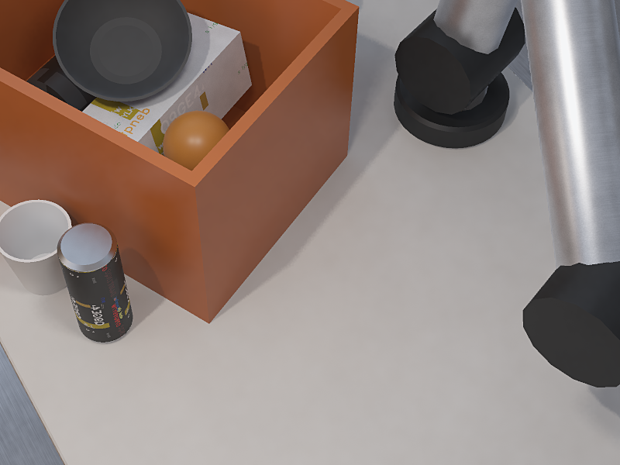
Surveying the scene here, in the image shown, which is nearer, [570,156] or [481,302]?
[570,156]

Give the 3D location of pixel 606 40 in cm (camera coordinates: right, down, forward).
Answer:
(24.0, -15.6, 86.7)

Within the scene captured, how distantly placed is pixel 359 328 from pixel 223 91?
27.5 cm

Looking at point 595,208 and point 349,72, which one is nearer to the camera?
point 595,208

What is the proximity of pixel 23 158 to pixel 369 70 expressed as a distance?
17.10 inches

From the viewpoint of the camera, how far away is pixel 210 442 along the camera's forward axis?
38.75 inches

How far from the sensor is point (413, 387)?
3.352 feet

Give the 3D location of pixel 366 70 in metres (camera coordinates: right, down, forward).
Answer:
(0.066, -0.191, 1.263)

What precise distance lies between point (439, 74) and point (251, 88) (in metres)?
0.209

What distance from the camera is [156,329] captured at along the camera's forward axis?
1.052 meters

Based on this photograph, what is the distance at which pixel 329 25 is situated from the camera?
0.992 meters

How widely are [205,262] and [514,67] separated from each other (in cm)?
146.7

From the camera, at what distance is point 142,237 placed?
3.295ft

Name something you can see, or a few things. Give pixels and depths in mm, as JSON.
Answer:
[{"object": "ball", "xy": [193, 137], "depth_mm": 982}, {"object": "can", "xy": [95, 281], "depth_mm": 951}]

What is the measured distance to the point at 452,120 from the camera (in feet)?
3.853

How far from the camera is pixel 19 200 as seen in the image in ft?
3.639

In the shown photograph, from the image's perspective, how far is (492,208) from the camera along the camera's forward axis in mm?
1149

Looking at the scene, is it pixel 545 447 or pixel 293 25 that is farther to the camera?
pixel 293 25
